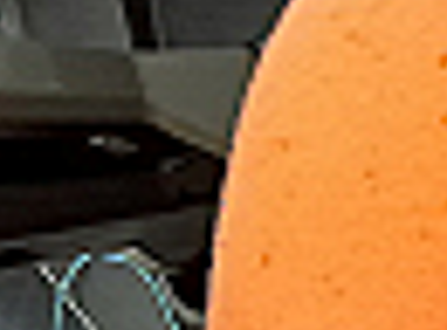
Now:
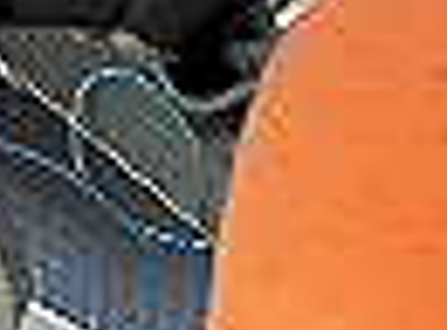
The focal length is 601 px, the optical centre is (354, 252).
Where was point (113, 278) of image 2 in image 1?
out of view
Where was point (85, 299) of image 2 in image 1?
out of view
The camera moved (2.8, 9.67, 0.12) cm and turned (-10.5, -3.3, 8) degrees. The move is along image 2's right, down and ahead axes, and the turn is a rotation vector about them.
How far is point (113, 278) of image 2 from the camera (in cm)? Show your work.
Match in image 1: out of view, so can't triangulate
Estimated depth: about 122.9 cm
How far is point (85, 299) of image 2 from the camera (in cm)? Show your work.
Match in image 1: out of view, so can't triangulate
Estimated depth: about 130.6 cm
